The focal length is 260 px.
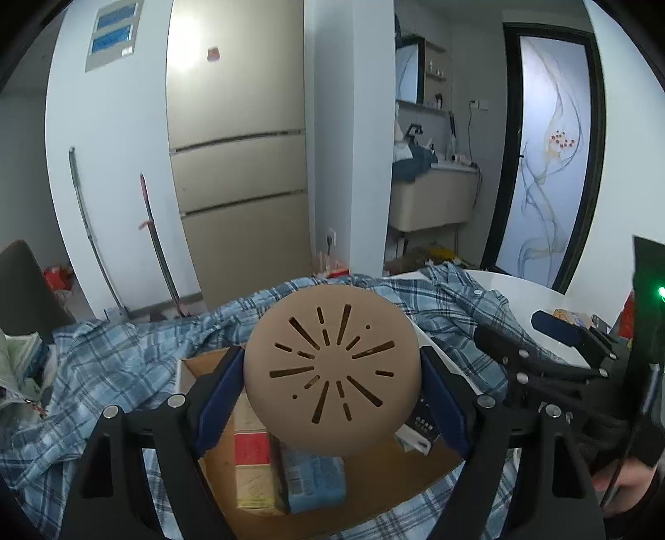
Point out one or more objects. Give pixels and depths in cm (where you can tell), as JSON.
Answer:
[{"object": "tan round cushion", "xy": [331, 368], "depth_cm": 10.4}, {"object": "open cardboard box", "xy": [374, 494], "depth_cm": 14.3}, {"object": "blue plaid shirt", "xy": [116, 366]}]

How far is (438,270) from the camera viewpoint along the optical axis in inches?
16.55

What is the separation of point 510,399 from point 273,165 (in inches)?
38.64

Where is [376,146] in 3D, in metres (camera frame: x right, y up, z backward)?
(0.212, 0.646, -1.104)

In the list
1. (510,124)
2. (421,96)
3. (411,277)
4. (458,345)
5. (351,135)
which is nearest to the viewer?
(458,345)

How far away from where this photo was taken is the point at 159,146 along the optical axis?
38.57 inches

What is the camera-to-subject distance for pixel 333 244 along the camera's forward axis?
152.3 cm

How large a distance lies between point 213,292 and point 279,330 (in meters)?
1.042

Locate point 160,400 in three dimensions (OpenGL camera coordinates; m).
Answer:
(-0.179, -0.125, -0.200)

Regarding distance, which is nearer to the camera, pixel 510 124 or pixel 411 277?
pixel 411 277

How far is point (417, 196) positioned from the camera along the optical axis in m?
1.329

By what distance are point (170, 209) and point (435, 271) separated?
1376mm

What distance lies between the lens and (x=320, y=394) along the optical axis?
97 mm

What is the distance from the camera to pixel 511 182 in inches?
56.28

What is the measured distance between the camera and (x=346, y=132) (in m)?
1.075

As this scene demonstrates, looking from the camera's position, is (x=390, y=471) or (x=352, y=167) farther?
(x=352, y=167)

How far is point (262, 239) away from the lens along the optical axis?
1014 mm

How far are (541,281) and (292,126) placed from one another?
1.908 metres
